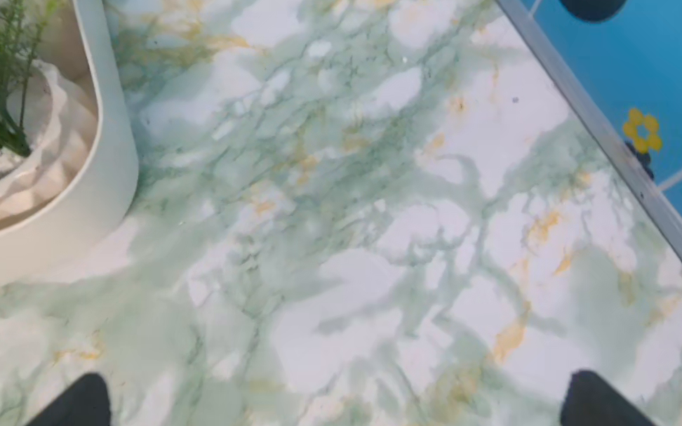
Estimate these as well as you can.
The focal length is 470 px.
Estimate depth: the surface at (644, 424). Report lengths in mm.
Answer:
86
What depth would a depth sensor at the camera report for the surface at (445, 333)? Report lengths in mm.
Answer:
288
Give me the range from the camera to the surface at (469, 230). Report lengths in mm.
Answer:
308
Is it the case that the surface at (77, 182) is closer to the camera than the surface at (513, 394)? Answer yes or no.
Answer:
yes
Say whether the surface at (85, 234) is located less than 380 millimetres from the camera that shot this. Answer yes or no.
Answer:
yes
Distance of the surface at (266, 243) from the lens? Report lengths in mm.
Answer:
297
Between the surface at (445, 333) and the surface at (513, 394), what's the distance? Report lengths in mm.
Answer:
45
